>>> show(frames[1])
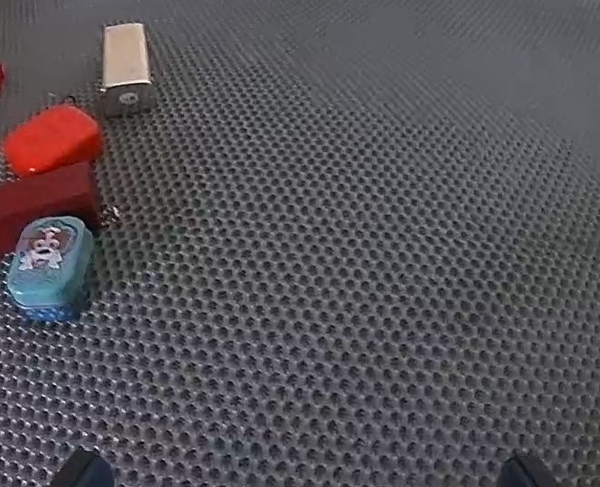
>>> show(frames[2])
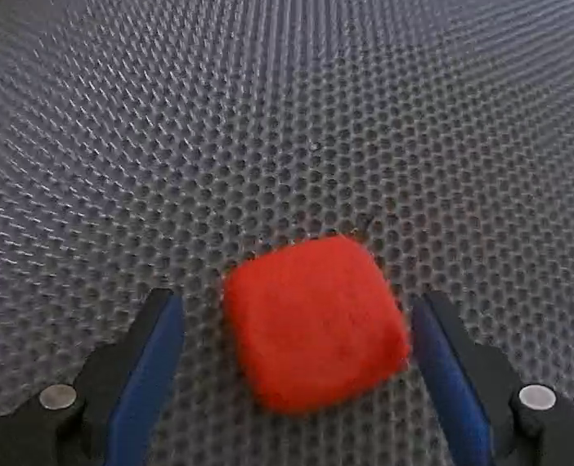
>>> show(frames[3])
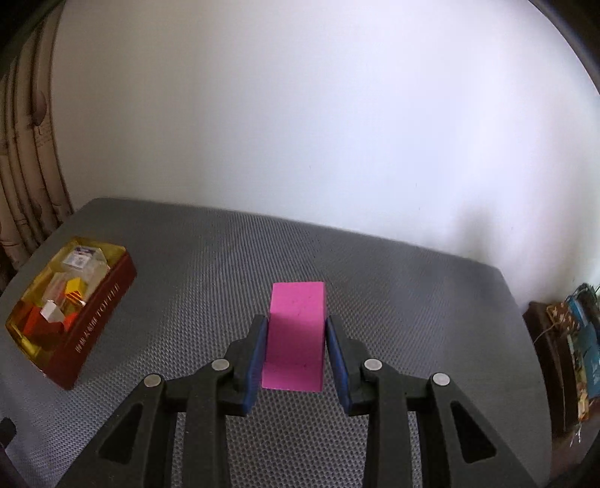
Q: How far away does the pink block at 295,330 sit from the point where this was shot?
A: 4.3 in
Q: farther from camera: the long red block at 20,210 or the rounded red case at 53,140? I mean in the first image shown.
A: The rounded red case
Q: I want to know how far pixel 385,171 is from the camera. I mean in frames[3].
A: 16.1 in
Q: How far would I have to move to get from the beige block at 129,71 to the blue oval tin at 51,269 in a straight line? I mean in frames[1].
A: 5.6 in
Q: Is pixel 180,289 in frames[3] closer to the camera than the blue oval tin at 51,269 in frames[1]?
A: No
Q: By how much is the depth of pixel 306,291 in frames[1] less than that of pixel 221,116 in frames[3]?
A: 6.1 in
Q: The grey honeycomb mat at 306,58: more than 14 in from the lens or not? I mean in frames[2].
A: No
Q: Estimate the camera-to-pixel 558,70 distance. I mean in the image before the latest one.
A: 8.1 in
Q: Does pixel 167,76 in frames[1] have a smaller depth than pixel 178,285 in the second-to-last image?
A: No
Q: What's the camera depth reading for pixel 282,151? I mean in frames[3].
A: 16.0 in
